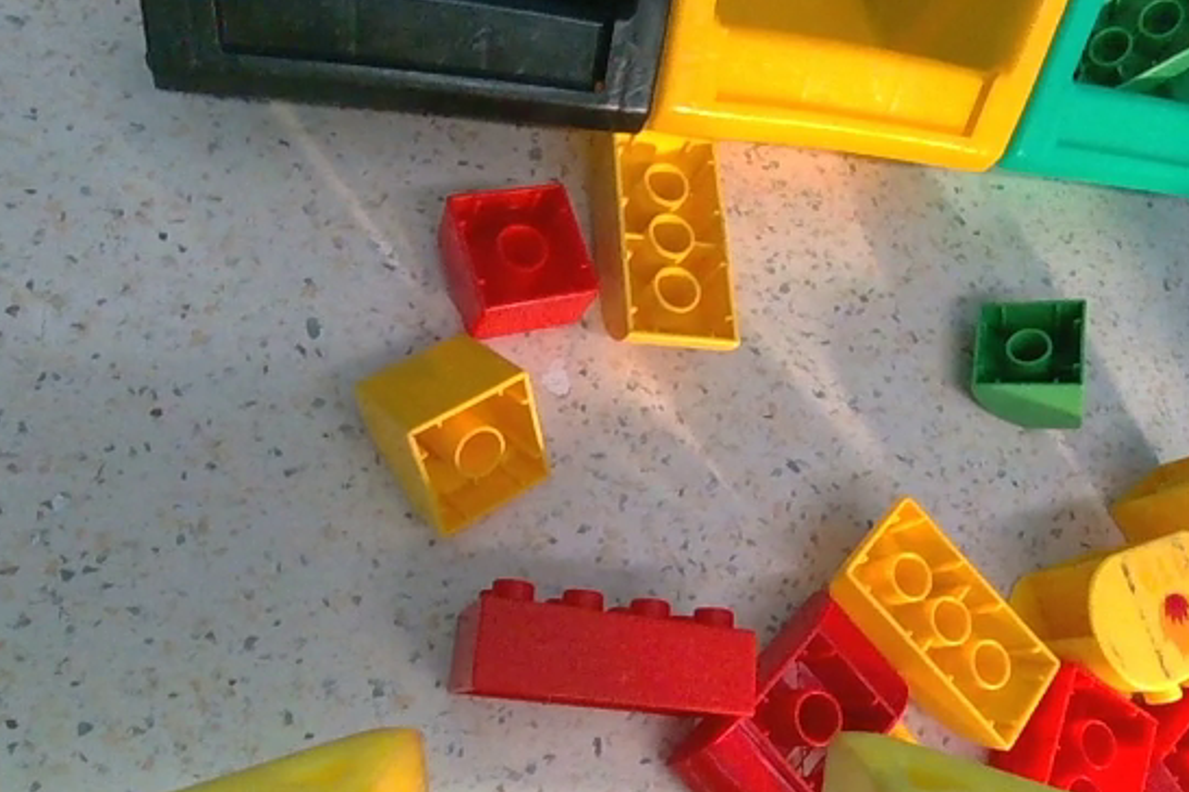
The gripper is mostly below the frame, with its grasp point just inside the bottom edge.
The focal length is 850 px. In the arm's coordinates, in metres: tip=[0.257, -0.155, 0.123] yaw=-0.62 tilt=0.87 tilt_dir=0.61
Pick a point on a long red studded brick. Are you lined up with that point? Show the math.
Long red studded brick: at (604, 649)
Where the gripper would land if it went straight down: (448, 765)
Error right in the picture: about 0.026 m
Error up in the picture: about 0.024 m
Picture right, in the arm's axes = (cos(yaw), sin(yaw)) = (cos(-0.62), sin(-0.62)) = (0.814, -0.581)
Picture up, in the arm's axes = (-sin(yaw), cos(yaw)) = (0.581, 0.814)
Move = error right * picture right + error up * picture up = 0.026 * (0.814, -0.581) + 0.024 * (0.581, 0.814) = (0.035, 0.004) m
Goal = tip + move = (0.257, -0.155) + (0.035, 0.004) = (0.292, -0.151) m
Distance to move = sqrt(0.035^2 + 0.004^2) = 0.035 m
Lined up (within 0.02 m)? 0.035 >= 0.02, so no
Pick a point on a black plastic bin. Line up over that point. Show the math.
Black plastic bin: at (417, 33)
Where the gripper would land if it went straight down: (448, 765)
Error right in the picture: about -0.026 m
Error up in the picture: about 0.165 m
Picture right, in the arm's axes = (cos(yaw), sin(yaw)) = (cos(-0.62), sin(-0.62)) = (0.814, -0.581)
Picture up, in the arm's axes = (-sin(yaw), cos(yaw)) = (0.581, 0.814)
Move = error right * picture right + error up * picture up = -0.026 * (0.814, -0.581) + 0.165 * (0.581, 0.814) = (0.075, 0.149) m
Goal = tip + move = (0.257, -0.155) + (0.075, 0.149) = (0.332, -0.006) m
Distance to move = sqrt(0.075^2 + 0.149^2) = 0.167 m
Lined up already (within 0.02 m)? 0.167 >= 0.02, so no
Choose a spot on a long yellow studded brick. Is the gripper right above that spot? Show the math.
Long yellow studded brick: at (671, 238)
Where the gripper would land if it went straight down: (448, 765)
Error right in the picture: about 0.049 m
Error up in the picture: about 0.137 m
Picture right, in the arm's axes = (cos(yaw), sin(yaw)) = (cos(-0.62), sin(-0.62)) = (0.814, -0.581)
Picture up, in the arm's axes = (-sin(yaw), cos(yaw)) = (0.581, 0.814)
Move = error right * picture right + error up * picture up = 0.049 * (0.814, -0.581) + 0.137 * (0.581, 0.814) = (0.119, 0.083) m
Goal = tip + move = (0.257, -0.155) + (0.119, 0.083) = (0.376, -0.072) m
Distance to move = sqrt(0.119^2 + 0.083^2) = 0.145 m
Lined up (within 0.02 m)? 0.145 >= 0.02, so no
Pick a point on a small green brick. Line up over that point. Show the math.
Small green brick: at (1031, 360)
Where the gripper would land if it went straight down: (448, 765)
Error right in the picture: about 0.175 m
Error up in the picture: about 0.123 m
Picture right, in the arm's axes = (cos(yaw), sin(yaw)) = (cos(-0.62), sin(-0.62)) = (0.814, -0.581)
Picture up, in the arm's axes = (-sin(yaw), cos(yaw)) = (0.581, 0.814)
Move = error right * picture right + error up * picture up = 0.175 * (0.814, -0.581) + 0.123 * (0.581, 0.814) = (0.214, -0.002) m
Goal = tip + move = (0.257, -0.155) + (0.214, -0.002) = (0.471, -0.157) m
Distance to move = sqrt(0.214^2 + (-0.002)^2) = 0.214 m
Lined up already (within 0.02 m)? 0.214 >= 0.02, so no
